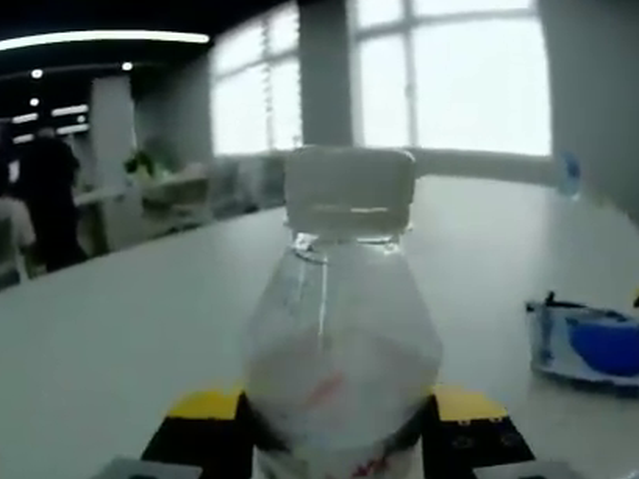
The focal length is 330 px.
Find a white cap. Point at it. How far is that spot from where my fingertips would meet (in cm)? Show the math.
Where the fingertips would meet: pixel (327, 376), depth: about 12.4 cm
White cap: pixel (342, 191), depth: about 7.2 cm
Ahead = object depth - fingertip depth = 7.2 - 12.4 = -5.2 cm
Right of the fingertips: about 0.5 cm
Down from the fingertips: about -6.3 cm
Distance = sqrt(ahead^2 + right^2 + down^2) = sqrt((-5.2)^2 + 0.5^2 + (-6.3)^2) = 8.2 cm
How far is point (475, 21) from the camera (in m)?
1.974
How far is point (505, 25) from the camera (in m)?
1.848
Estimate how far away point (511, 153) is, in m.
2.154
